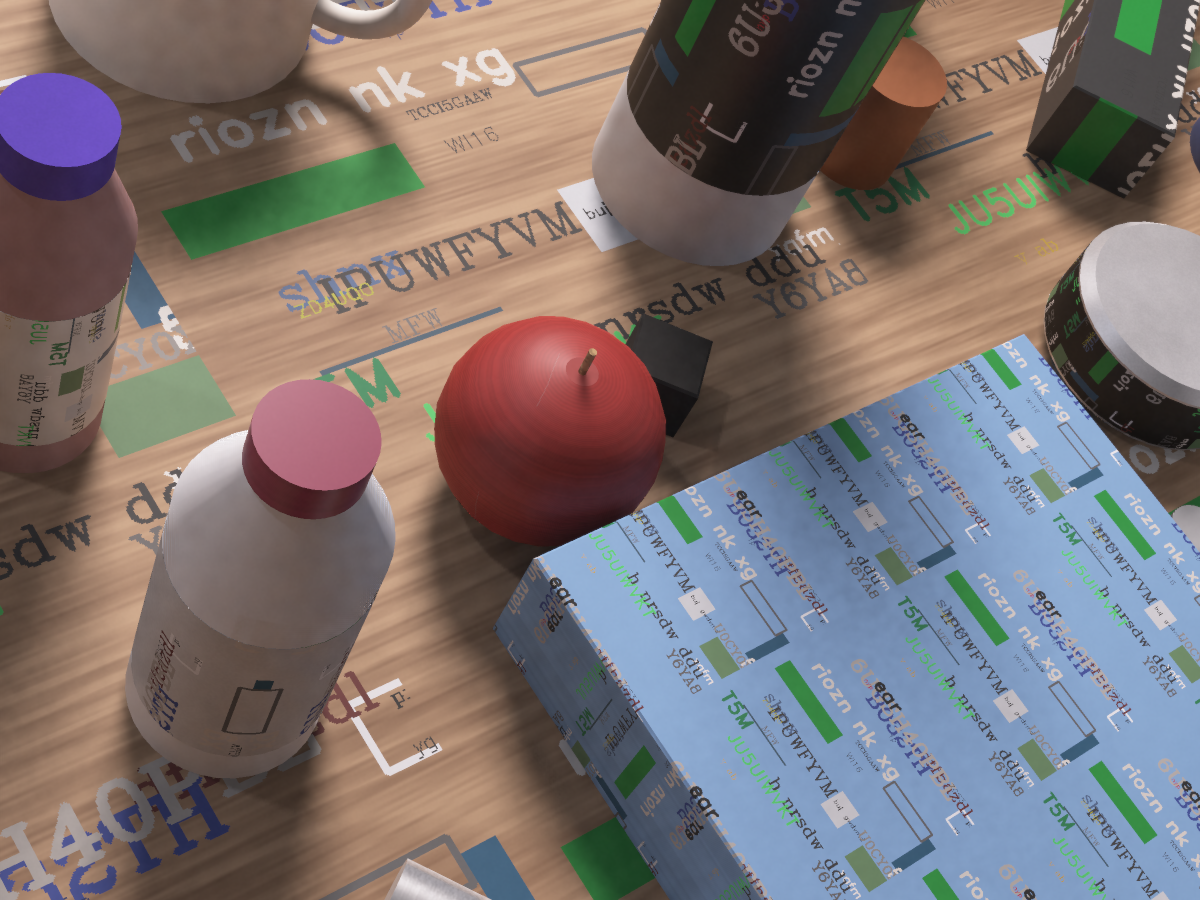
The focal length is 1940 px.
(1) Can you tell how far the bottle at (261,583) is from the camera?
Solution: From the viewpoint of this photo, the bottle at (261,583) is 45.4 cm away.
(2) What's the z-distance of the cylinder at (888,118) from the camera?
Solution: In this image, the depth of the cylinder at (888,118) is roughly 70.6 cm.
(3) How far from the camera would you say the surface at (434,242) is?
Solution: From the viewpoint of this photo, the surface at (434,242) is 65.9 cm away.
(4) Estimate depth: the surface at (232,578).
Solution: In camera coordinates, the surface at (232,578) has a depth of 45.4 cm.
